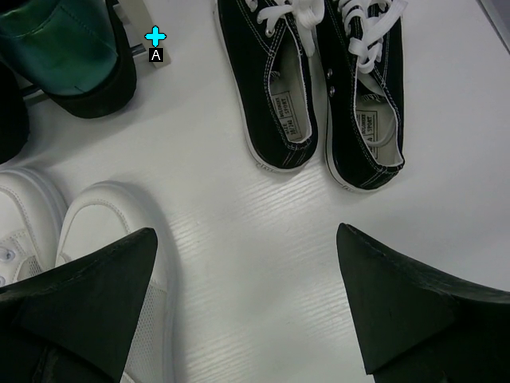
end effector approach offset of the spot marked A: 20 centimeters
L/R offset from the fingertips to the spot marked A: left by 8 centimeters
